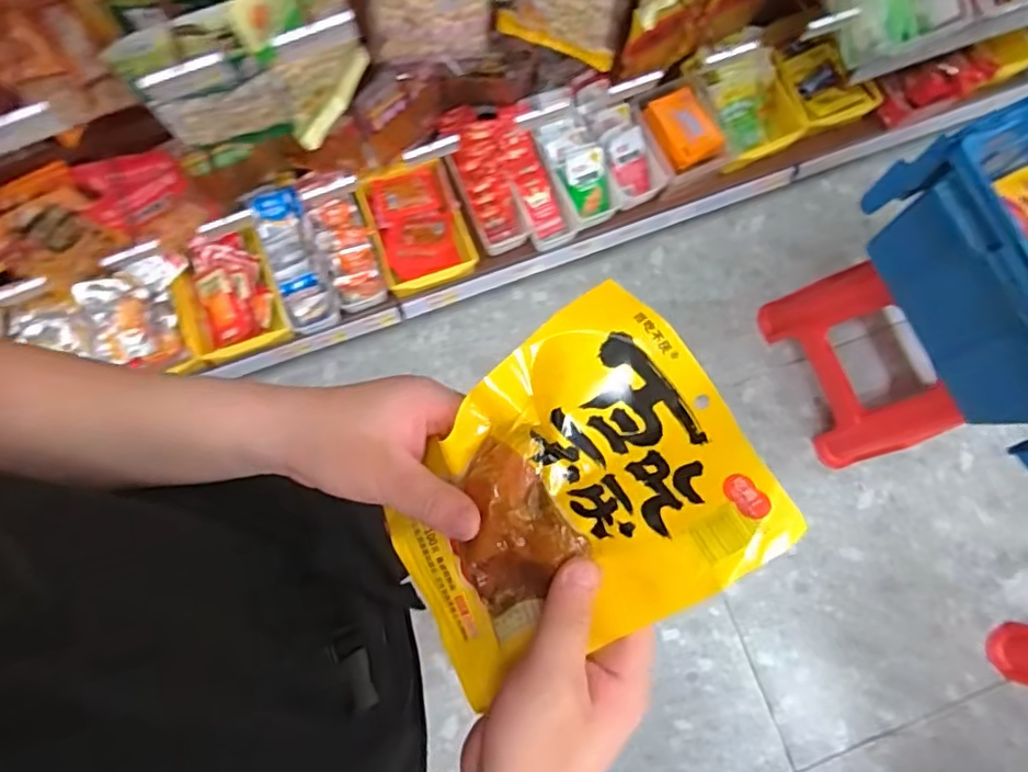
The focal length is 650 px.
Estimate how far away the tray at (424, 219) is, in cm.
126.9
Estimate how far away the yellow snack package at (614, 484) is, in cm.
34.0
